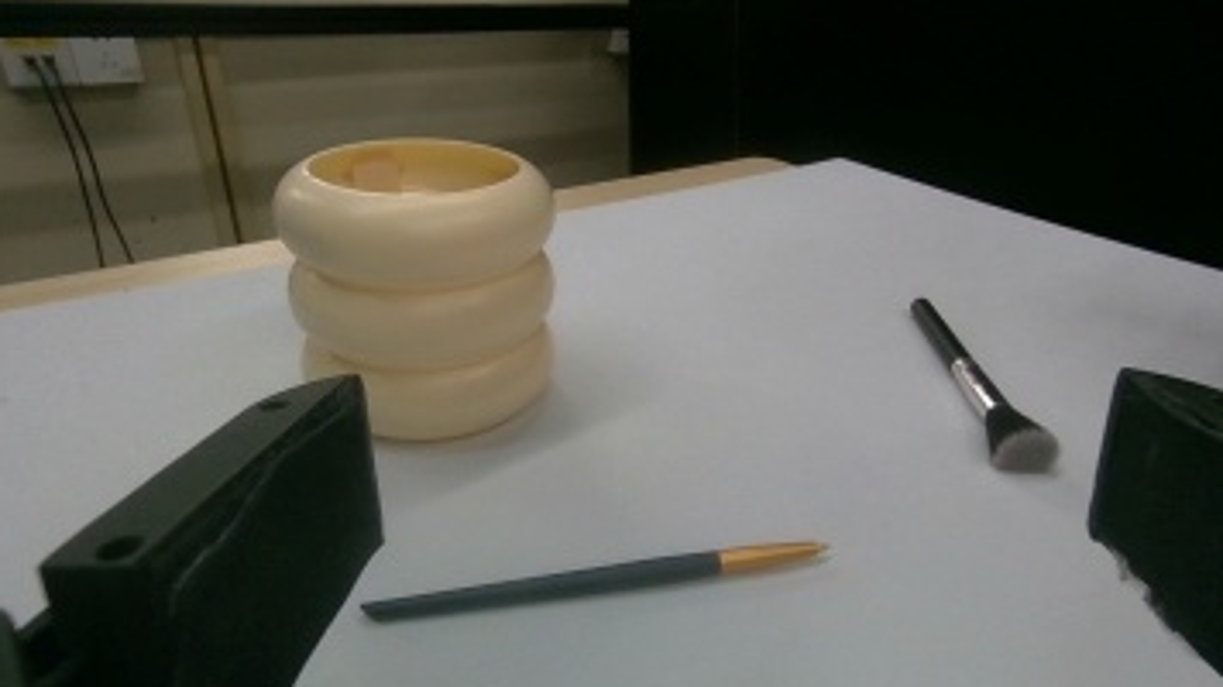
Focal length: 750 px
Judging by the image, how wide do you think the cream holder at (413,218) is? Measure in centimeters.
9.5 centimeters.
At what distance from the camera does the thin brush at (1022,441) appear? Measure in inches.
11.8 inches.
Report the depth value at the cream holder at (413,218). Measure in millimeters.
248 millimeters.
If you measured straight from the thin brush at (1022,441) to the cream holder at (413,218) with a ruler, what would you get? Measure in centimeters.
24.8 centimeters.
